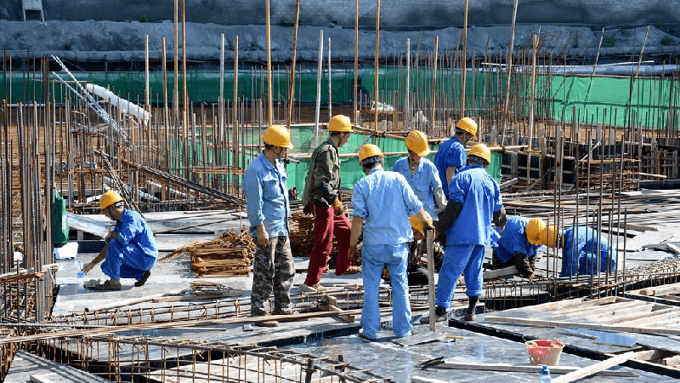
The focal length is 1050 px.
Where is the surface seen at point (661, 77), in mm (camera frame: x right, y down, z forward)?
(6386, -2253, 20781)

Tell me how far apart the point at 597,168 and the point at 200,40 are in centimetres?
2211

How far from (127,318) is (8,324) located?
1.28 m

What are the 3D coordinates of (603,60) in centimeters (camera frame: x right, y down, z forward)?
(990, -494, 3941)

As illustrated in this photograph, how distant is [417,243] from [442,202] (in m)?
0.58

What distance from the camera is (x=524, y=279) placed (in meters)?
9.86

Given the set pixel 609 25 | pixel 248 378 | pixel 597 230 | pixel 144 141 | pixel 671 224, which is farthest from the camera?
pixel 609 25

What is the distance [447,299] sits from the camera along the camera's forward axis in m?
8.31

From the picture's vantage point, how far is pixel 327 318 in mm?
8414

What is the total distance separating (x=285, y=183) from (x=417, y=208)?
47.6 inches

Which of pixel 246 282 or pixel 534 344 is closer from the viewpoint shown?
pixel 534 344

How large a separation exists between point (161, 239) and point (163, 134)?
14.4 feet

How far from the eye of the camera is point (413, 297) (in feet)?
30.1

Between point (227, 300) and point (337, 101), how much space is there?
22966 mm

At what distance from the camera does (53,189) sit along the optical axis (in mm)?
9023

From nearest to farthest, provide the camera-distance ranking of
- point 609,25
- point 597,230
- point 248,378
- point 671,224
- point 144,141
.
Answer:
1. point 248,378
2. point 597,230
3. point 671,224
4. point 144,141
5. point 609,25

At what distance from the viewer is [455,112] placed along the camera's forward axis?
67.2 feet

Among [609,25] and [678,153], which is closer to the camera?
[678,153]

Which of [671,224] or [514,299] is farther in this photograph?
[671,224]

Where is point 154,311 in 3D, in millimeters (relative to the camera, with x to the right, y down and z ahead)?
(-1541, 991, 8688)

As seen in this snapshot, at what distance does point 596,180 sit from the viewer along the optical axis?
16031 millimetres

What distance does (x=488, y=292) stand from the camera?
9.37m

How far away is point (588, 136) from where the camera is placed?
14656 mm
